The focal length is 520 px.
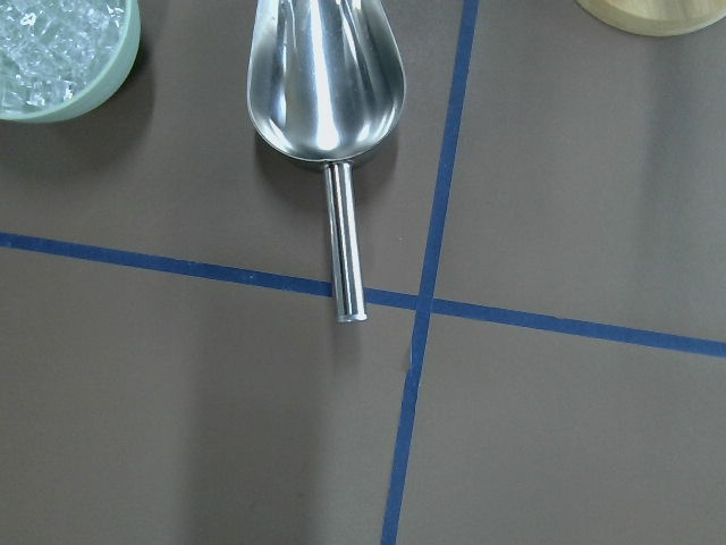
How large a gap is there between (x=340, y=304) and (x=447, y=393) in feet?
0.35

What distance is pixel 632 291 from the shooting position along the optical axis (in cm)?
35.1

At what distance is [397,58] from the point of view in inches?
12.53

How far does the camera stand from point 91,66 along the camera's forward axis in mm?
324

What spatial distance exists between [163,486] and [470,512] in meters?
0.20

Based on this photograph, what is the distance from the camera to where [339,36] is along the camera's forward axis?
33.7 centimetres

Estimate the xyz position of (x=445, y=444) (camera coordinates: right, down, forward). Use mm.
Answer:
(54, 116, 349)

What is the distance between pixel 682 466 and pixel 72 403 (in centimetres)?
41.0

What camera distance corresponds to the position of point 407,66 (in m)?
0.36

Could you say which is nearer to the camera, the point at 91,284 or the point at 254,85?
the point at 254,85

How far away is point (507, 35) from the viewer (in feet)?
1.17

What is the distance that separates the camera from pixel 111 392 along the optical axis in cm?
35.4

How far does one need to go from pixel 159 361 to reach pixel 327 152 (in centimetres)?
18.0

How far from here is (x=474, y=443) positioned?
1.145 feet

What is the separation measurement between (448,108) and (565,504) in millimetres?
276

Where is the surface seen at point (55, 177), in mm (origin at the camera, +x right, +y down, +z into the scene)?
(-212, -64, 360)

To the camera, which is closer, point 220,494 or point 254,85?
point 254,85

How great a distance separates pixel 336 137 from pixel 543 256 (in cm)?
15.8

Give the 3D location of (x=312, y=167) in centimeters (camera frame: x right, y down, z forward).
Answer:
(-3.2, -6.3, 32.0)

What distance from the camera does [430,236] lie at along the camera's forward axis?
35.4 cm

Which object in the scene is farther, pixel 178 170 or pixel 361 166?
pixel 178 170
